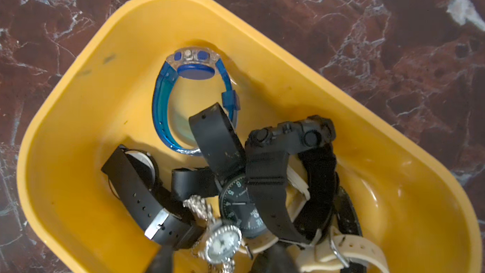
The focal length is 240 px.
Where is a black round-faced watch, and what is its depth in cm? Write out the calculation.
Position in the image: (219, 143)
Edges: (206, 108), (251, 238)
Span in the image = sqrt((251 - 206)**2 + (238 - 108)**2) = 138 px
Real span ~ 8.5 cm
Distance from the camera = focal length * real span / span in the image = 240 * 8.5 / 138 = 14.8 cm
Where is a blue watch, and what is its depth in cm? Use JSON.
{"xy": [193, 63], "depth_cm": 17.3}
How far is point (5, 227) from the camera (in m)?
0.20
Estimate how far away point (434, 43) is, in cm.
20.1
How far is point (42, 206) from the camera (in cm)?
14.3
